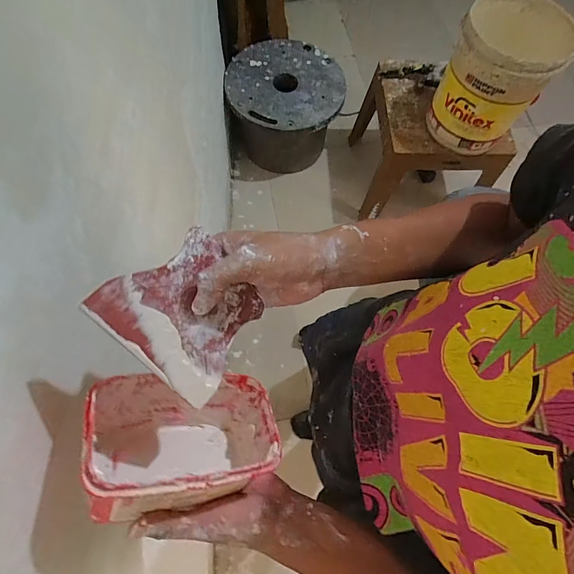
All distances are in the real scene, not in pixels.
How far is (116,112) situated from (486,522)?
1.807ft

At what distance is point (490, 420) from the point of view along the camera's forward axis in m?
0.23

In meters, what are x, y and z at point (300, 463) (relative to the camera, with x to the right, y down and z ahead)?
(0.047, 0.601, 1.293)

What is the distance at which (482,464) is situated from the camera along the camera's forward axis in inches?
8.93

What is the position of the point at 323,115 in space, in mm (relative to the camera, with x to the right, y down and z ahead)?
(140, -663, 1433)

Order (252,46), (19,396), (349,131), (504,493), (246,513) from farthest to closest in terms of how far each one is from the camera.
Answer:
(349,131), (252,46), (246,513), (19,396), (504,493)

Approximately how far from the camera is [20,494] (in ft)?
0.97

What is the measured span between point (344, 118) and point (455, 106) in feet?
2.58

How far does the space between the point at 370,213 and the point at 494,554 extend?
4.810 ft

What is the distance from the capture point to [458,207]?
0.38 m

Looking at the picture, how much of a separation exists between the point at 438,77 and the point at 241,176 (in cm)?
89.3

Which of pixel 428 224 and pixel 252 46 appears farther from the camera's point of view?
pixel 252 46

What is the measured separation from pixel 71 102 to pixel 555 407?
45.2 centimetres

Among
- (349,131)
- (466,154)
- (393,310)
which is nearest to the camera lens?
(393,310)

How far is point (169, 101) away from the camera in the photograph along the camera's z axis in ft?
3.28

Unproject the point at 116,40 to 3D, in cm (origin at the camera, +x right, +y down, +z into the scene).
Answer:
(-39.6, -57.5, 86.7)

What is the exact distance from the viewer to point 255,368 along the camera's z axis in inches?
56.64

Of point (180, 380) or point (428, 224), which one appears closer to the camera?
point (180, 380)

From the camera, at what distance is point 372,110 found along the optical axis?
1.82 meters

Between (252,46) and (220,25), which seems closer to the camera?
(220,25)

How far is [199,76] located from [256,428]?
48.01 inches

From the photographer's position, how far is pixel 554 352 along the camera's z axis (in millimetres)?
191

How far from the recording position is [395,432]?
1.077ft
